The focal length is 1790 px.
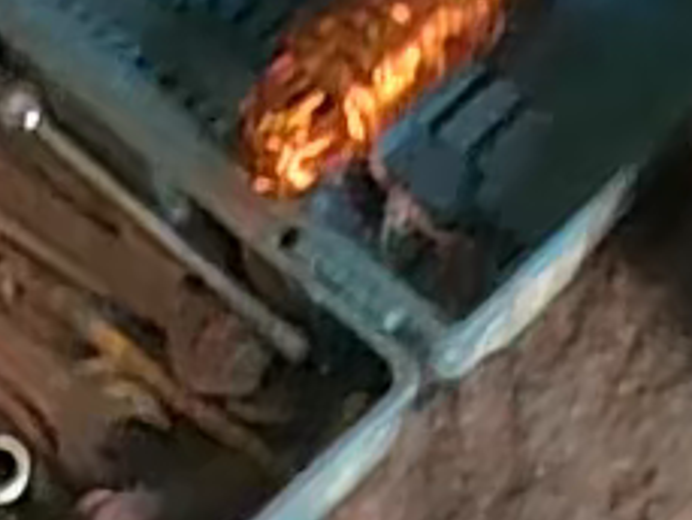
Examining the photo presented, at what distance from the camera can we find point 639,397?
28.93 inches

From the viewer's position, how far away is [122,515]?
0.692 m

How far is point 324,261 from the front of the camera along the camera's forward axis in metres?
0.697

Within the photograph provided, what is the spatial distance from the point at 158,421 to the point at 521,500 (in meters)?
0.152

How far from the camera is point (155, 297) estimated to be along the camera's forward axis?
758mm

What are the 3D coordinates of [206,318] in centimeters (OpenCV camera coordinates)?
(-5.8, 2.5, 75.2)

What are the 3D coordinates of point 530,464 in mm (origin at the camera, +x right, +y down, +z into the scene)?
(75, 83, 728)

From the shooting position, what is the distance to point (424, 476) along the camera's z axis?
0.733m

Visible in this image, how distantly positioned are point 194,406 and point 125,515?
0.065m

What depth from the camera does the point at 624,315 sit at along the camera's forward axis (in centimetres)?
75.5

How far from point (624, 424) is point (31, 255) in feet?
0.858

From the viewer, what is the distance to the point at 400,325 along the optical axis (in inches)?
27.09

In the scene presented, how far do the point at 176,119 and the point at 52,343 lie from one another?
111mm

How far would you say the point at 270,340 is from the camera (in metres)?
0.744

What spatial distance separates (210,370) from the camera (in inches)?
29.31

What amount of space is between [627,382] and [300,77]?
0.184 meters

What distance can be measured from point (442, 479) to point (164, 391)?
4.74 inches

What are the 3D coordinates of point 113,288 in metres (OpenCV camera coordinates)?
(-0.099, 0.012, 0.763)
